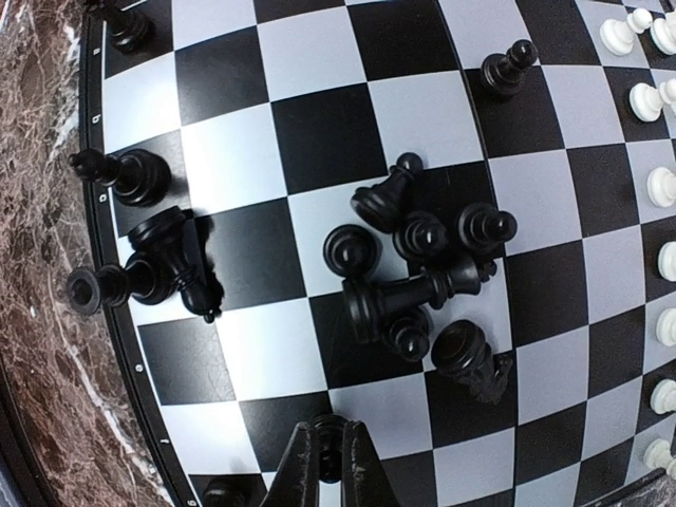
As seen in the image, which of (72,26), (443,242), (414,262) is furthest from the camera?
(72,26)

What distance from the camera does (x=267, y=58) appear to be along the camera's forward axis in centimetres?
10.7

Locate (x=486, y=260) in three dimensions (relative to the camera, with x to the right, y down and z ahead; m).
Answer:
(0.047, 0.002, 0.100)

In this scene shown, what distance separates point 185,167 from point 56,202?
8.0 centimetres

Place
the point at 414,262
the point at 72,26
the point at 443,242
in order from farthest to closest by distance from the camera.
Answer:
the point at 72,26 → the point at 414,262 → the point at 443,242

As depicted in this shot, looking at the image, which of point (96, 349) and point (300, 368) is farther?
point (96, 349)

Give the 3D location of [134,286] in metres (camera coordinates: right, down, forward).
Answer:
(-0.059, 0.010, 0.100)

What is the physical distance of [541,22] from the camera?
0.100 meters

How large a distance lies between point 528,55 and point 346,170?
6.5 centimetres

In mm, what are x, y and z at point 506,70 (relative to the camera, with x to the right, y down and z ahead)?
(55, -57, 93)

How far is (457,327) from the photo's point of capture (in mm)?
102

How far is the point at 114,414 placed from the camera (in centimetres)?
13.7

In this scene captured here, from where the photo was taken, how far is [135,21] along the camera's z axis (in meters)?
0.101

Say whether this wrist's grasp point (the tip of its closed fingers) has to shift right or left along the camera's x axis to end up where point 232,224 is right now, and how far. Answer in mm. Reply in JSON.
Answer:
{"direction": "left", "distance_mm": 30}

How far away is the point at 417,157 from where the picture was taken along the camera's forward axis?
100mm

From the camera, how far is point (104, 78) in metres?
0.111

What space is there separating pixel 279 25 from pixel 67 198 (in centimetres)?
11.6

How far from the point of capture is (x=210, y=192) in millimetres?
111

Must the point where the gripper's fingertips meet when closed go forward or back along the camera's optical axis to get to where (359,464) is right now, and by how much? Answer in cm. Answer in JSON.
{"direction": "back", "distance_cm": 2.3}

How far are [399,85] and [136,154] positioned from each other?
8.7 cm

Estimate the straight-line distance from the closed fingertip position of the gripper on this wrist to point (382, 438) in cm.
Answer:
2.9

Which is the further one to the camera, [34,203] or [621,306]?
[34,203]

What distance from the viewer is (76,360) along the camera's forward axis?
0.447 ft

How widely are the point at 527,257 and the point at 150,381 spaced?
0.454 ft

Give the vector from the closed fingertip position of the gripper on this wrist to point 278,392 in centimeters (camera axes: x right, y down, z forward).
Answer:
(-1.7, -0.6, 2.0)

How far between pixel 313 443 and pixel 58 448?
168mm
